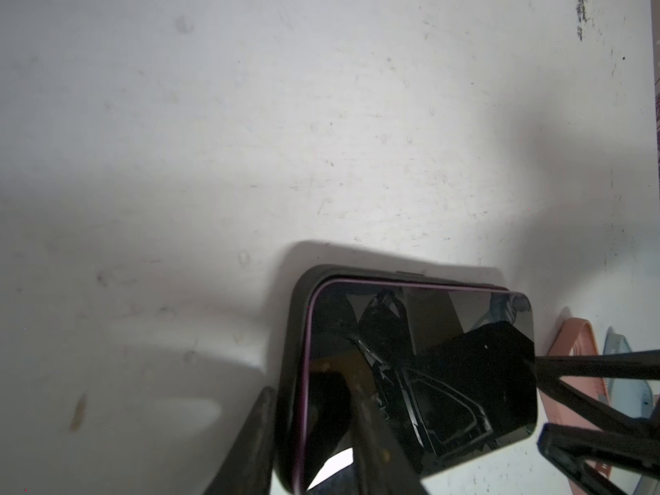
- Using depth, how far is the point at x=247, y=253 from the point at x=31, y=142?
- 5.9 centimeters
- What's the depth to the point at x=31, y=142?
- 6.1 centimeters
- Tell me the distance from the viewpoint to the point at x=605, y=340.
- 29.6 centimeters
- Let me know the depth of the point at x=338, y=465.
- 9.2 centimeters
